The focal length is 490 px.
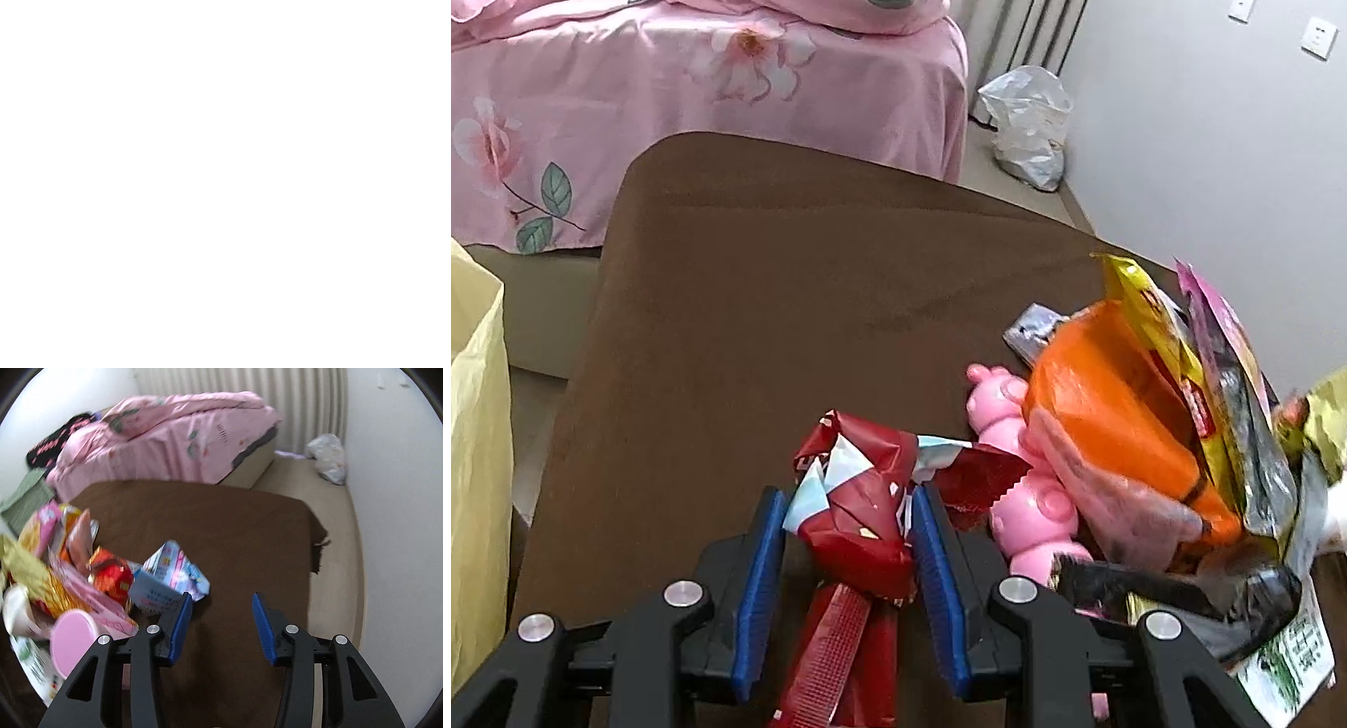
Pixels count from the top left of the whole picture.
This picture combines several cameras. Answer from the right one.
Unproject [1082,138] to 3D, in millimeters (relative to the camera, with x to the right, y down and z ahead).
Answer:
(703, -835, 1611)

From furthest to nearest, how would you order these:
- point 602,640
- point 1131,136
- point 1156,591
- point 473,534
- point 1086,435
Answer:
1. point 1131,136
2. point 1086,435
3. point 1156,591
4. point 473,534
5. point 602,640

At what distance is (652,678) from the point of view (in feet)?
0.168

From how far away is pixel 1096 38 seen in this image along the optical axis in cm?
152.3

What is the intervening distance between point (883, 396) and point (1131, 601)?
0.394ft

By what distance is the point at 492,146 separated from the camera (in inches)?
13.67

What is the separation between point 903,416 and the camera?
0.192 meters

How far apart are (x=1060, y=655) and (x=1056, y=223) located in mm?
384

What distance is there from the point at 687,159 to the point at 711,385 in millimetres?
185

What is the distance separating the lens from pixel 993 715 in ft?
0.408

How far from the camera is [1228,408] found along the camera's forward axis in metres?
0.148

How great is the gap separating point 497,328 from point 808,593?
0.452 feet

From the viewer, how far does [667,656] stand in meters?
0.056

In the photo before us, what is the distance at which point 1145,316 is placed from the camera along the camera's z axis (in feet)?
0.596

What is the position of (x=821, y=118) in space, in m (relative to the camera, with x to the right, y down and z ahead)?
(-0.061, -0.211, 0.381)

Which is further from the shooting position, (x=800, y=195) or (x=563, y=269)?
(x=563, y=269)

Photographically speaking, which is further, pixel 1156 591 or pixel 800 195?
pixel 800 195

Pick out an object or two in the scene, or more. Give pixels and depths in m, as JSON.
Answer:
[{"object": "white plastic bag", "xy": [1028, 121], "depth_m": 1.570}, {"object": "brown table cloth", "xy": [772, 288], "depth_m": 0.215}, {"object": "pink pig toy", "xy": [1028, 506], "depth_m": 0.157}, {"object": "crumpled red snack wrapper", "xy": [852, 642], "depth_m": 0.096}]
